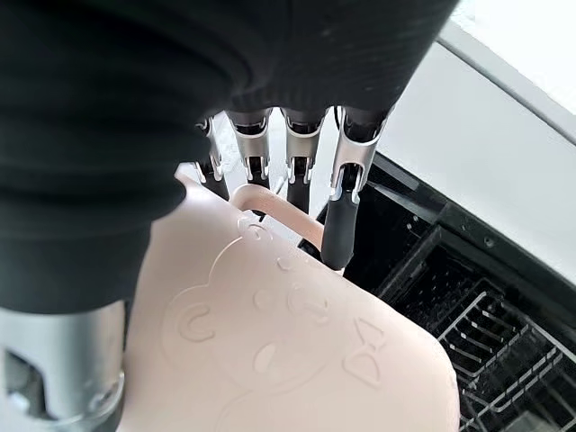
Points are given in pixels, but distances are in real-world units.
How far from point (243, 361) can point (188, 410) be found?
17 millimetres

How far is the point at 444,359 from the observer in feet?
0.321

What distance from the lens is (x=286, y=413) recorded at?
7.3cm

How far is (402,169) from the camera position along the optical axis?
0.841 ft

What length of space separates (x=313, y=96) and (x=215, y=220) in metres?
0.047

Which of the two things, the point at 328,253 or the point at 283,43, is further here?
the point at 328,253

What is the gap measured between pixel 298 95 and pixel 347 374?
78 millimetres

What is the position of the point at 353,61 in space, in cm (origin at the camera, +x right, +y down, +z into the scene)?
(1.7, -3.6, 6.1)

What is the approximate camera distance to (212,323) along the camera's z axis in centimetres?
7.9

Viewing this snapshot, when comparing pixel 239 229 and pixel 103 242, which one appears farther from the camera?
pixel 239 229

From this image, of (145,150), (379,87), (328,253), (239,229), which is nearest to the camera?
(145,150)

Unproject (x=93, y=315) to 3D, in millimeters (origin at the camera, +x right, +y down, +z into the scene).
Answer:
(-35, 16, 54)

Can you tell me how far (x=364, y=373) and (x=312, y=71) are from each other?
82 millimetres

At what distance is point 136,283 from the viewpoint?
0.062 m

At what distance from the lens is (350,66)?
0.203ft

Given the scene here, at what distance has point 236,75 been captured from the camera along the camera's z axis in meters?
0.055

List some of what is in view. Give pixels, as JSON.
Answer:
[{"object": "cup", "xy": [280, 350]}]

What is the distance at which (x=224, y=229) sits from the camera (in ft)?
0.304
